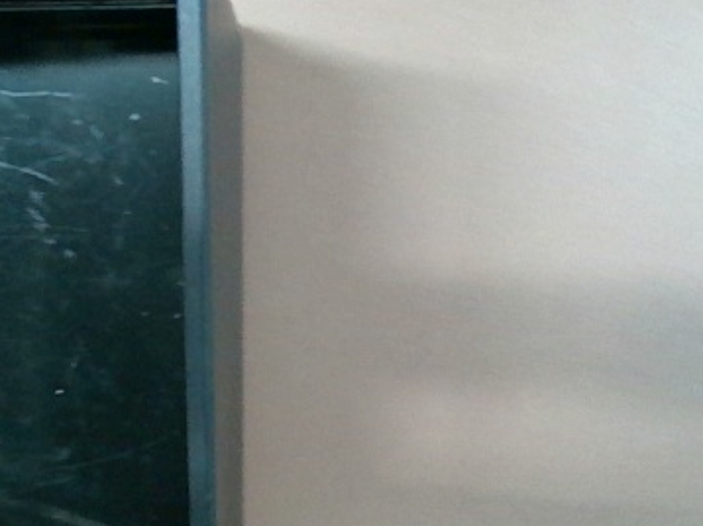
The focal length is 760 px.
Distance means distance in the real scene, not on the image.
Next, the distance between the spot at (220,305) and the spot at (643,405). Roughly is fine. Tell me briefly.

Roughly 16 centimeters in a straight line.

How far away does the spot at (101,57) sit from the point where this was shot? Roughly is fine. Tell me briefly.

It's about 20 centimeters away.

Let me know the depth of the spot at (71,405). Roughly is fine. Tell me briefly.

The camera is 22 centimeters from the spot at (71,405).

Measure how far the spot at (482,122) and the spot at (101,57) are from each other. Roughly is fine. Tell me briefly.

That's roughly 11 centimeters.

